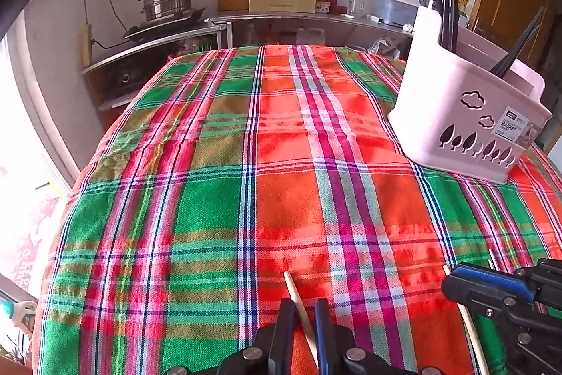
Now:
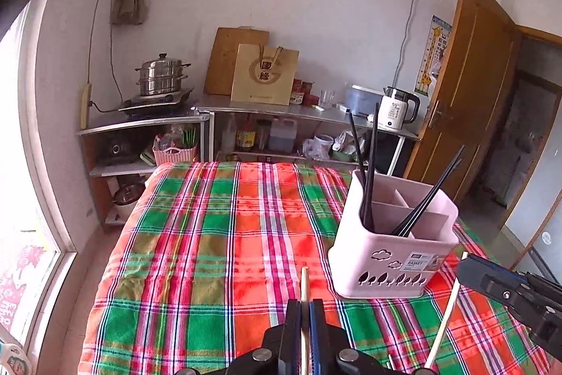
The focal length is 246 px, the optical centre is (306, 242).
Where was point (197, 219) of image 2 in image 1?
[210, 87]
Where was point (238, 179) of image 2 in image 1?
[264, 55]
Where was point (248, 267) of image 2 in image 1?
[280, 121]
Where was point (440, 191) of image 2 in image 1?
[518, 60]
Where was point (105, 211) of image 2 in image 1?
hidden
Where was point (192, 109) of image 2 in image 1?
[206, 21]
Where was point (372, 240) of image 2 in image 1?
[464, 70]
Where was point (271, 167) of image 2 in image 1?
[302, 46]
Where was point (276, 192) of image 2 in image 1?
[312, 62]
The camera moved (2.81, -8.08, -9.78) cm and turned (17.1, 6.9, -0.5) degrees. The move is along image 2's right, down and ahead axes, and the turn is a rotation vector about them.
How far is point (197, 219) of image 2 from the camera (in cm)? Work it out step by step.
Same point in image 1: (210, 87)
Lens distortion: too large to triangulate
Estimated depth ≈ 38.0 cm
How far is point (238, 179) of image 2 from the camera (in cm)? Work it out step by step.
Same point in image 1: (264, 55)
Lens distortion: too large to triangulate
Estimated depth ≈ 49.3 cm
